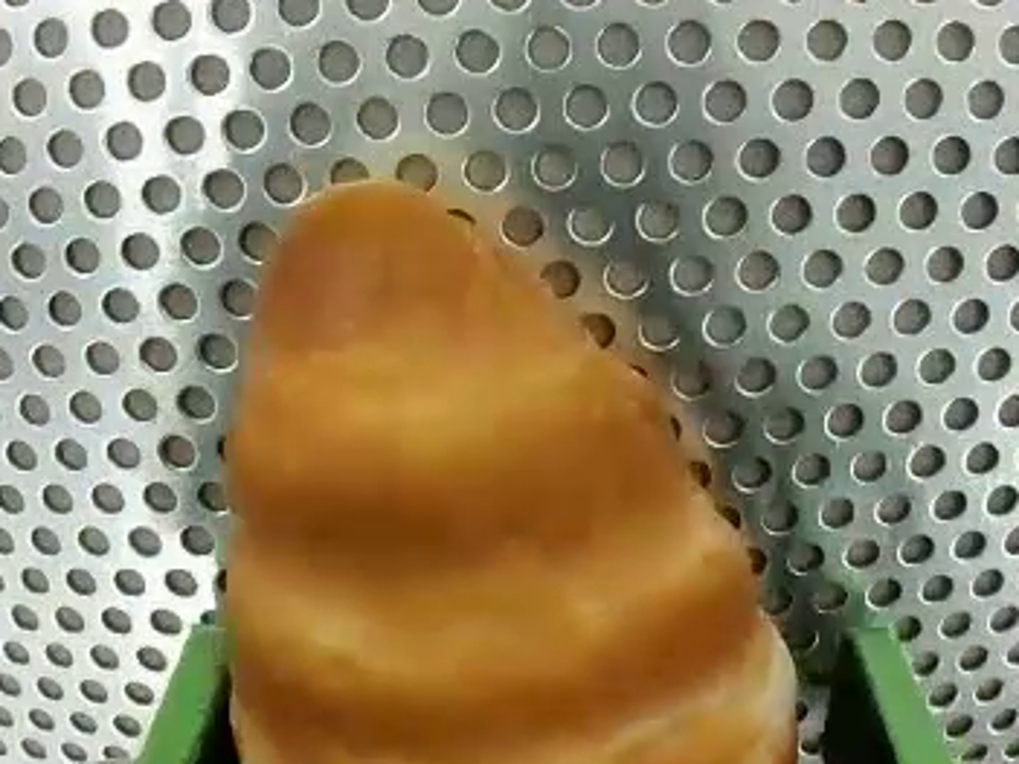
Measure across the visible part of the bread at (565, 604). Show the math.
Actual span ≈ 5.8 cm
Edge pixels: (227, 604), (756, 604)
Span in pixels = 756 - 227 = 529 px
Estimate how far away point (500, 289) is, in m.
0.103
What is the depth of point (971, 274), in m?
0.126
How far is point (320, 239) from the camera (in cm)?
10.3
